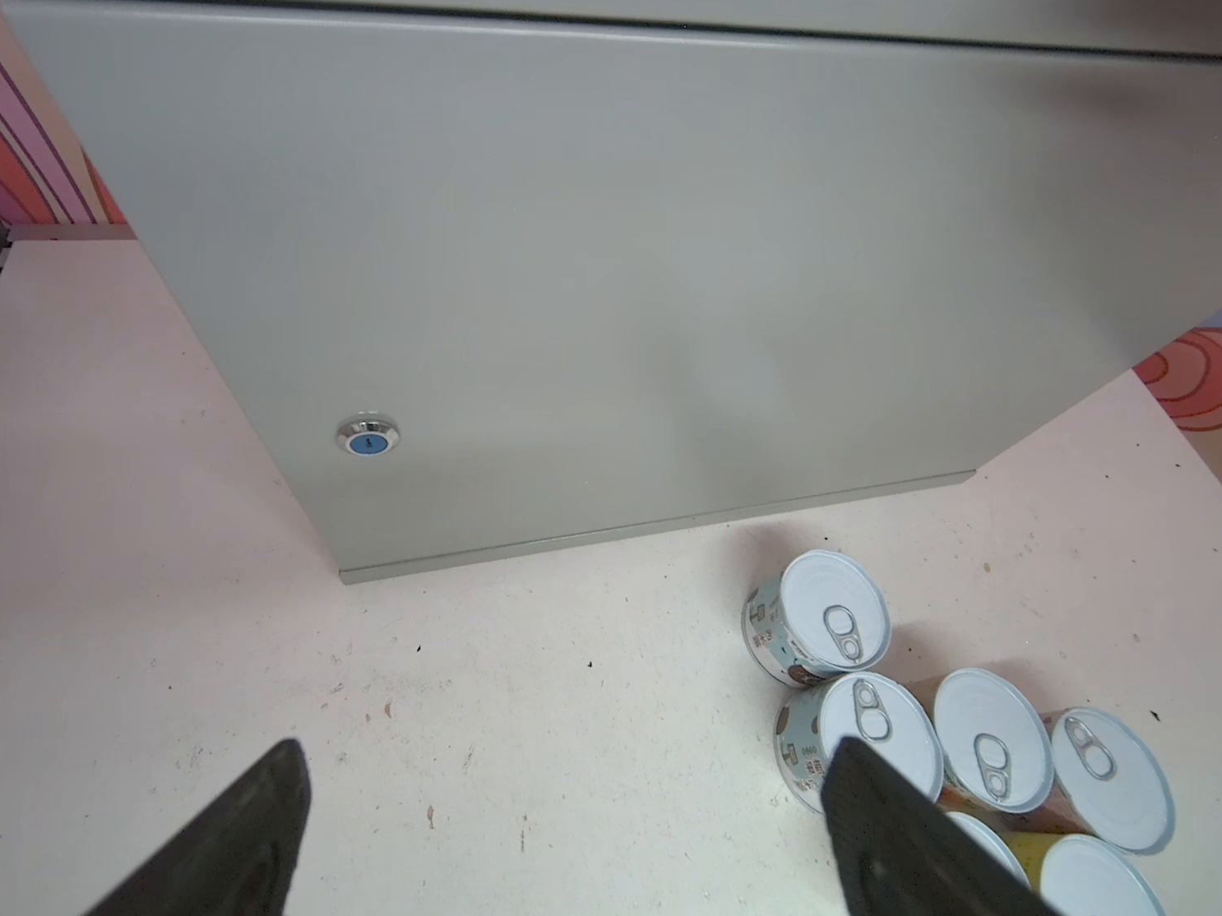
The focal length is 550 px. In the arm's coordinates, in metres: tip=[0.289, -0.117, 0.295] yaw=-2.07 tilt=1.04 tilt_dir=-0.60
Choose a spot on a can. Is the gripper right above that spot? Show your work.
Can: at (816, 617)
Going straight down, the gripper lands at: (485, 819)
Error right in the picture ≈ 0.203 m
Error up in the picture ≈ 0.102 m
Picture right, in the arm's axes = (cos(yaw), sin(yaw)) = (cos(-2.07), sin(-2.07)) = (-0.479, -0.878)
Picture up, in the arm's axes = (-sin(yaw), cos(yaw)) = (0.878, -0.479)
Move = error right × picture right + error up × picture up = 0.203 × (-0.479, -0.878) + 0.102 × (0.878, -0.479) = (-0.008, -0.227) m
Goal = tip + move = (0.289, -0.117) + (-0.008, -0.227) = (0.281, -0.344) m
Length of the move = √((-0.008)² + (-0.227)²) = 0.227 m
Lined up (within 0.02 m)? 0.227 ≥ 0.02, so no
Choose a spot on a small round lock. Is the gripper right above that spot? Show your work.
Small round lock: at (367, 436)
Going straight down, the gripper lands at: (485, 819)
Error right in the picture ≈ -0.068 m
Error up in the picture ≈ 0.130 m
Picture right, in the arm's axes = (cos(yaw), sin(yaw)) = (cos(-2.07), sin(-2.07)) = (-0.479, -0.878)
Picture up, in the arm's axes = (-sin(yaw), cos(yaw)) = (0.878, -0.479)
Move = error right × picture right + error up × picture up = -0.068 × (-0.479, -0.878) + 0.130 × (0.878, -0.479) = (0.147, -0.003) m
Goal = tip + move = (0.289, -0.117) + (0.147, -0.003) = (0.436, -0.120) m
Length of the move = √(0.147² + (-0.003)²) = 0.147 m
Lined up (within 0.02 m)? 0.147 ≥ 0.02, so no
